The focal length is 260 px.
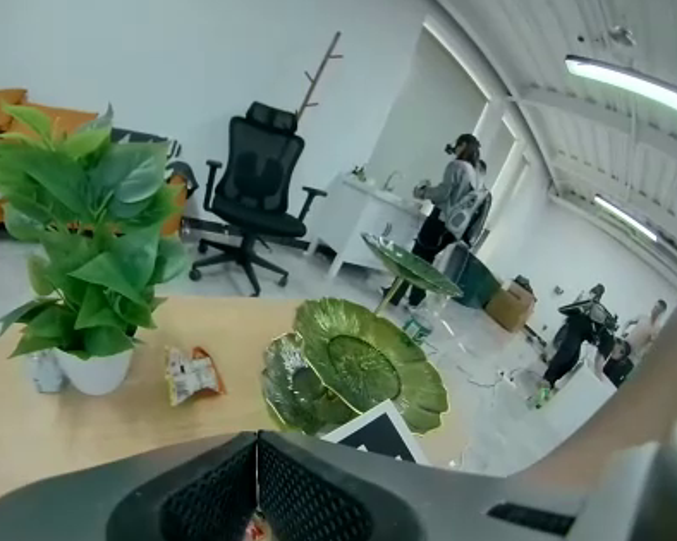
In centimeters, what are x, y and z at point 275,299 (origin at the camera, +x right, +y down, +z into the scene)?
(-15.5, 7.3, 63.7)

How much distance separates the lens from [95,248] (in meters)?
0.176

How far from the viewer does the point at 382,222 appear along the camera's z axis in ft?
7.497

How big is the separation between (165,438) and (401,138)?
2914mm

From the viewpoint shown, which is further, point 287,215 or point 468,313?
point 468,313

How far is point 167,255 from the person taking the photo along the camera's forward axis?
233 millimetres

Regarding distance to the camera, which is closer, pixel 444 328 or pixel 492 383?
pixel 492 383

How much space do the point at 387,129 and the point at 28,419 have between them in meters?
2.874

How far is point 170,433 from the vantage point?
0.769 feet

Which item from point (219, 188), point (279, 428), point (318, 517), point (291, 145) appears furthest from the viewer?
point (291, 145)

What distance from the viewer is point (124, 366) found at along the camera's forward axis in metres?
0.236

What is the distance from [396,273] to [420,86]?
2825mm

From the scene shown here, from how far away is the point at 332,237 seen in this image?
2381 millimetres

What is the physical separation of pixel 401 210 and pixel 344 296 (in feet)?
2.977

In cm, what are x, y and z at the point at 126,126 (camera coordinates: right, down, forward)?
(-132.2, -104.3, 126.1)

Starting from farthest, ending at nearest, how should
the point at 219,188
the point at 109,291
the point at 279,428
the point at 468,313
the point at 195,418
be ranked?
the point at 468,313 → the point at 219,188 → the point at 279,428 → the point at 195,418 → the point at 109,291

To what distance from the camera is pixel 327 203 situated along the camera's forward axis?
7.970 feet

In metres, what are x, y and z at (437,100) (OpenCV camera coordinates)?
(1.120, -1.775, 2.620)

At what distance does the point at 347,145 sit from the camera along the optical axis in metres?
2.268

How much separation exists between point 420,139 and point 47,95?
320.7 cm

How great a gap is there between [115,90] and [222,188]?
1.012 m

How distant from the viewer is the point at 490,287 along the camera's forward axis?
3.871 m
